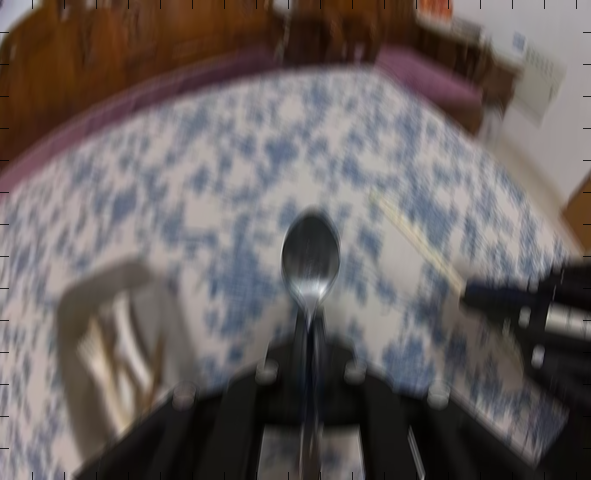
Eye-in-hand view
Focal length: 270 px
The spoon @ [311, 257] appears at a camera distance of 5.2 inches.
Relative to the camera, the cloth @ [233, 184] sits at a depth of 12.5 inches.
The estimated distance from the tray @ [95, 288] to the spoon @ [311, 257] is 8.5 inches.
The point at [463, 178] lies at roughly 13.3 inches from the camera.
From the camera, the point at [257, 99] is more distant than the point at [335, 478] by 12.0 inches.
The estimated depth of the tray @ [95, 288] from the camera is 7.9 inches.
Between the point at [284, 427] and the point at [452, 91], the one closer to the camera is the point at [284, 427].
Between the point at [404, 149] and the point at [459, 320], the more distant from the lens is the point at [404, 149].
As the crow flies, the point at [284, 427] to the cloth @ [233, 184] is 11.4 inches.
